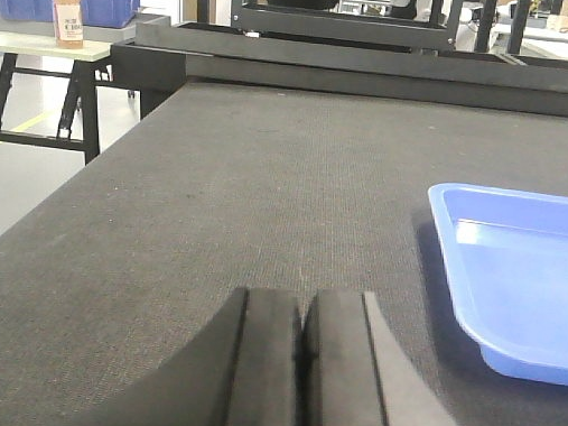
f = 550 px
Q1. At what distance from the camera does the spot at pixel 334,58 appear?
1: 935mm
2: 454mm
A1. 1

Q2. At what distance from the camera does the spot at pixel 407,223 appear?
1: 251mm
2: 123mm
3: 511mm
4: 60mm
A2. 3

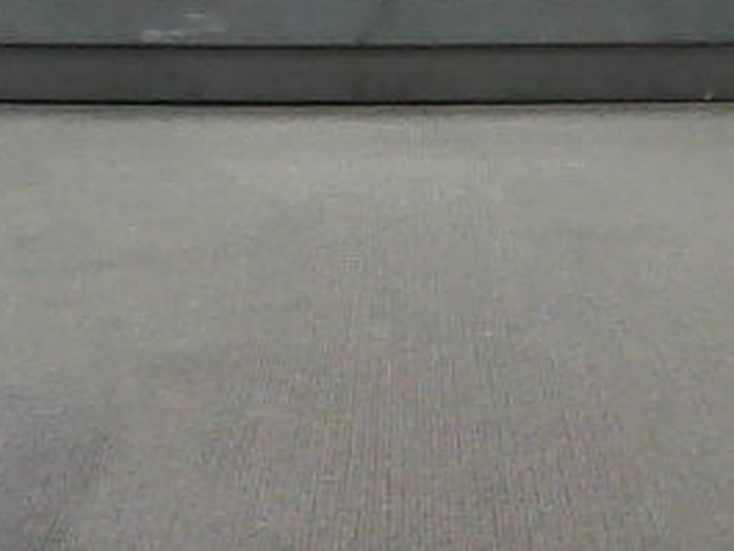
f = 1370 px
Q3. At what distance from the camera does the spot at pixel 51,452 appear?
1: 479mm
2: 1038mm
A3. 1

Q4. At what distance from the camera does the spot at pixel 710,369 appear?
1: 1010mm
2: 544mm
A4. 2

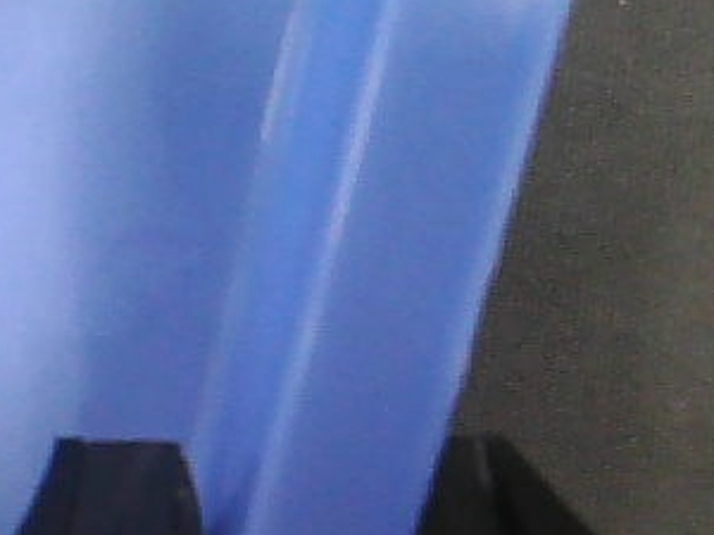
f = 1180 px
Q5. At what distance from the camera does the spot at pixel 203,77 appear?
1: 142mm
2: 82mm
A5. 1

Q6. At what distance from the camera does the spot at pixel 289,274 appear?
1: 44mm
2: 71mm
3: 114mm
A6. 3

